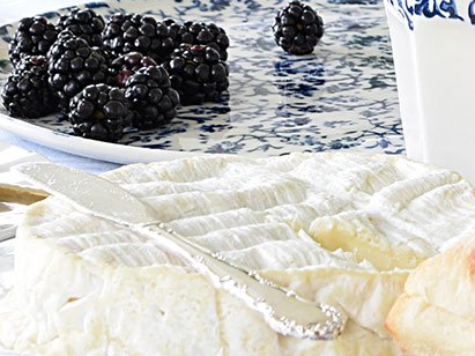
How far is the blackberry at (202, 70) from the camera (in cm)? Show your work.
Opposite edges: (197, 43), (197, 104)
Physical size across the line of sight ≈ 1.9 cm
Size in the image = 104 − 43 = 61 px
Focal length ≈ 4440 px
Depth = focal length × physical size ÷ size in the image = 4440 × 1.9 ÷ 61 = 138.3 cm
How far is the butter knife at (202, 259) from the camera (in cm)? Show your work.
Opposite edges: (27, 161), (337, 336)
Physical size across the line of sight ≈ 9.4 cm
Size in the image = √((337 − 27)² + (336 − 161)²) = 356 px
Depth = focal length × physical size ÷ size in the image = 4440 × 9.4 ÷ 356 = 117.2 cm
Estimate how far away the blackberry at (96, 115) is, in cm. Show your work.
Opposite edges: (67, 112), (133, 113)
Physical size across the line of sight ≈ 2.0 cm
Size in the image = √((133 − 67)² + (113 − 112)²) = 66 px
Depth = focal length × physical size ÷ size in the image = 4440 × 2.0 ÷ 66 = 134.5 cm
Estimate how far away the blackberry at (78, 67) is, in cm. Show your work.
Opposite edges: (65, 35), (65, 108)
Physical size across the line of sight ≈ 2.3 cm
Size in the image = 108 − 35 = 73 px
Depth = focal length × physical size ÷ size in the image = 4440 × 2.3 ÷ 73 = 139.9 cm
